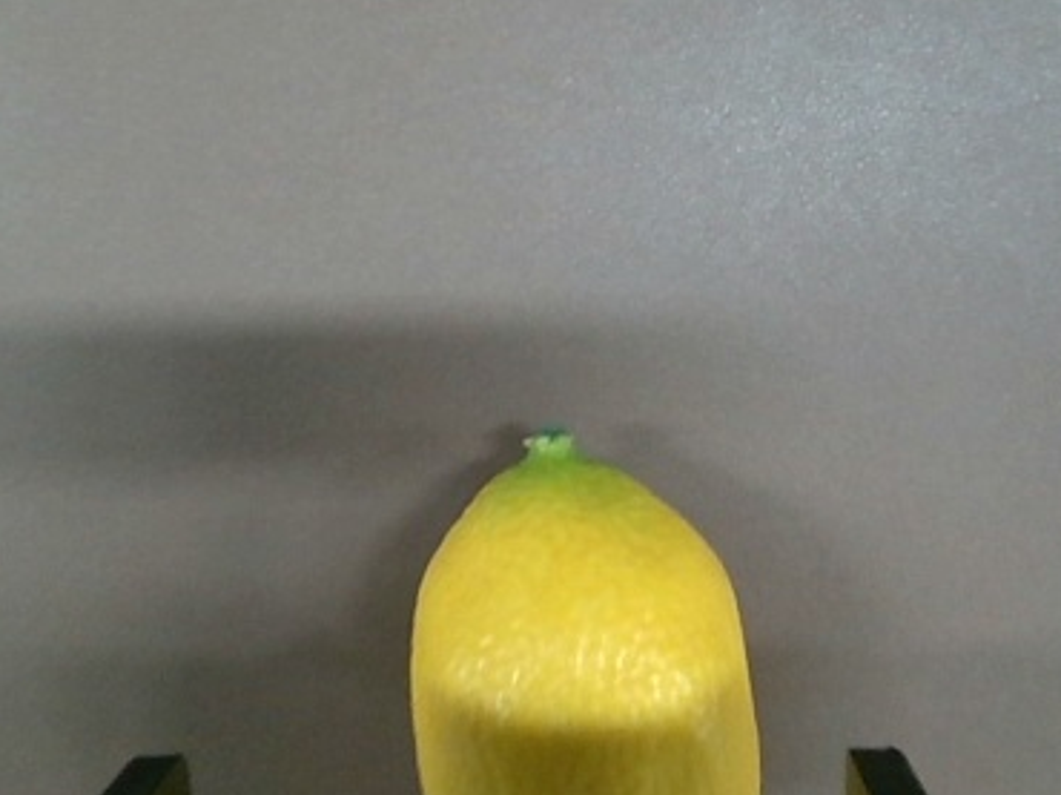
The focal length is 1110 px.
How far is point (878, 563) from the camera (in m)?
0.220
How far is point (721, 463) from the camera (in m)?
0.218
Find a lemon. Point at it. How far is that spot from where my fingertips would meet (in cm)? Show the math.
Where the fingertips would meet: pixel (521, 767), depth ≈ 16.4 cm
Lemon: pixel (577, 652), depth ≈ 16.8 cm
Forward = object depth − fingertip depth = 16.8 − 16.4 = 0.4 cm
Right of the fingertips ≈ 0.8 cm
Down from the fingertips ≈ -1.6 cm
Distance = √(forward² + right² + down²) = √(0.4² + 0.8² + (-1.6)²) = 1.8 cm
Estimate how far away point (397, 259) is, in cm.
21.5
